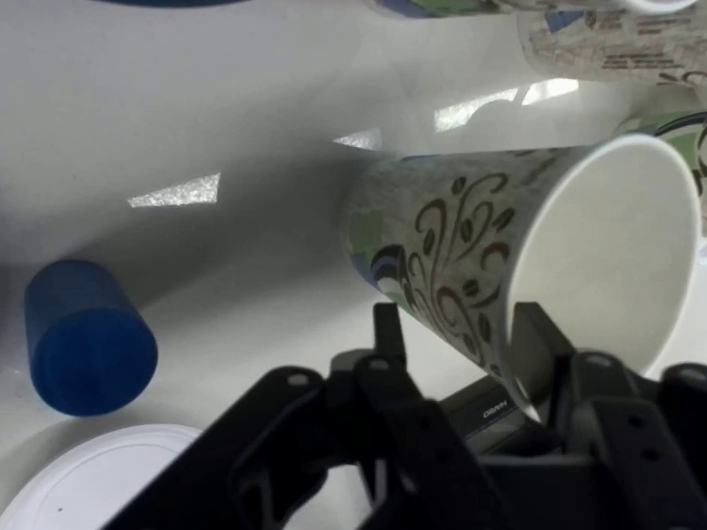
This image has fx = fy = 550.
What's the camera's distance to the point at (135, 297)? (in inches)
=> 7.9 inches.
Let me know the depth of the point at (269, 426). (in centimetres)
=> 10.3 centimetres.
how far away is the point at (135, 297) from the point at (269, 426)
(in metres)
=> 0.117 metres.
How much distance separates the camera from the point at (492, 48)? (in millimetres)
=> 259 millimetres.
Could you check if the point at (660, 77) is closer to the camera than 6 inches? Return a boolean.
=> False
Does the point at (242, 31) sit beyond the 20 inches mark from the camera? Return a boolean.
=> False
